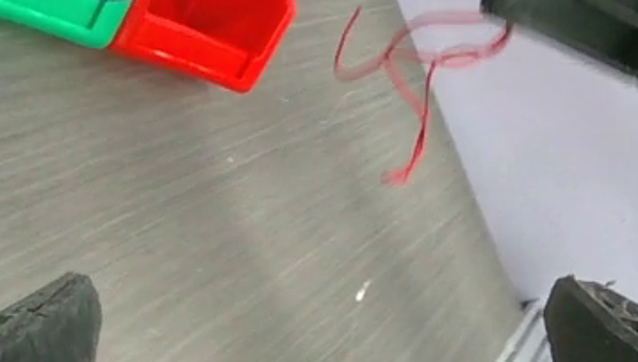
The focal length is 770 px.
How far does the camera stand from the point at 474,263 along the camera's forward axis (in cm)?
81.3

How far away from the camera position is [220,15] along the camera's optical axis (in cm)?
54.9

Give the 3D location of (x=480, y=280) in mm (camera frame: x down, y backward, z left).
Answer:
(106, -809, -172)

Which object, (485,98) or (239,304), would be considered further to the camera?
(485,98)

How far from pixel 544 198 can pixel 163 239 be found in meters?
0.535

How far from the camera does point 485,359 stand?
76.6 cm

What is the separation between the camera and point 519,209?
0.893 metres

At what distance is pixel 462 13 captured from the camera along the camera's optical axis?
2.835 feet

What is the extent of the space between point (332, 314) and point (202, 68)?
0.213m

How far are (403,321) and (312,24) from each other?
10.85 inches

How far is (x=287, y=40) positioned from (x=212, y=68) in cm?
15.8

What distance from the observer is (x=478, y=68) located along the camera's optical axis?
872 millimetres

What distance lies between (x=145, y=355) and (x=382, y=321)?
251 millimetres

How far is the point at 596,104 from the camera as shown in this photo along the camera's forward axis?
0.822 m

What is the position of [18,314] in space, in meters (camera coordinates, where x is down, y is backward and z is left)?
(0.020, -0.118, 0.046)

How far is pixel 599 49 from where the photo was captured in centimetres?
33.3

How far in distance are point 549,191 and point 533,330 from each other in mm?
162

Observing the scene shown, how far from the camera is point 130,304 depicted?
44.2 centimetres

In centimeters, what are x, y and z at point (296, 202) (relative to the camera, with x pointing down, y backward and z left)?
(1.7, -59.5, 1.6)
